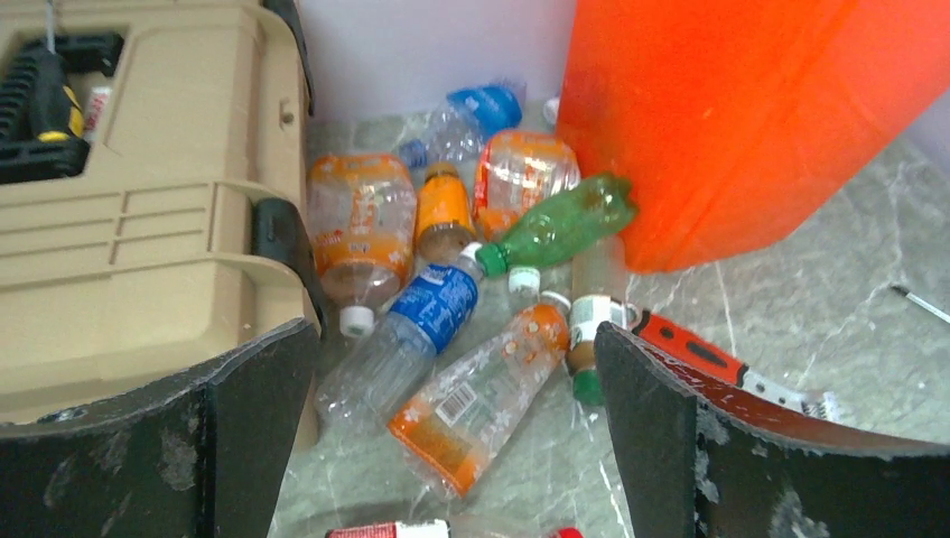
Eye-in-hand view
Prompt: Determine if the end effector, advanced 3.5 inches along its pointing direction, would still be short of the tall orange plastic bin located at (x=737, y=100).
Response: Yep.

